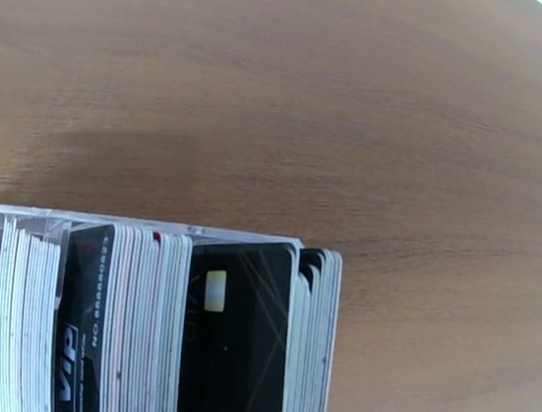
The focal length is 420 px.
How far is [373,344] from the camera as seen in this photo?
0.183 m

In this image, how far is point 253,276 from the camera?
0.334ft

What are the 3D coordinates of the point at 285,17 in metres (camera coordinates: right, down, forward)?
(0.006, -0.100, 0.200)

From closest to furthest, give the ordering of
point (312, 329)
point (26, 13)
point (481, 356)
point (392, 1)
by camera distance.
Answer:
1. point (312, 329)
2. point (26, 13)
3. point (481, 356)
4. point (392, 1)

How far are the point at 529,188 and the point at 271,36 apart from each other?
0.636 feet

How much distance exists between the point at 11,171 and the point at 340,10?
18.6 cm

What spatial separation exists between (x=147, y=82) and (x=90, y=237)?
95 mm

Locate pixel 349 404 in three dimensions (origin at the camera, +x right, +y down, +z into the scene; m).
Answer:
(0.036, 0.092, 0.175)

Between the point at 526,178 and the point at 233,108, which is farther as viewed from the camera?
the point at 526,178

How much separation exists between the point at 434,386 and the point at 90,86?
224 mm

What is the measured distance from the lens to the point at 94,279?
9.5 centimetres

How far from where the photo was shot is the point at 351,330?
181mm

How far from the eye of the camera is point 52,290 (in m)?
0.096

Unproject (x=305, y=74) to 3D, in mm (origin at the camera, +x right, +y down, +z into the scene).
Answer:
(16, -65, 197)

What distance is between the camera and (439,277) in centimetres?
20.2

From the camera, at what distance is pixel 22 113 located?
5.99 inches

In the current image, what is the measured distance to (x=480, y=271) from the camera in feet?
0.696

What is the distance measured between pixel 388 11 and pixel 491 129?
0.100 m

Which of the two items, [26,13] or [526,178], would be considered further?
[526,178]

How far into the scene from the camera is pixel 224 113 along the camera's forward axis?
18.1cm

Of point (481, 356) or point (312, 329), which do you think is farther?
point (481, 356)

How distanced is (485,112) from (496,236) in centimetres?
8.1

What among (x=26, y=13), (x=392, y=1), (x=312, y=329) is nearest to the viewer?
(x=312, y=329)
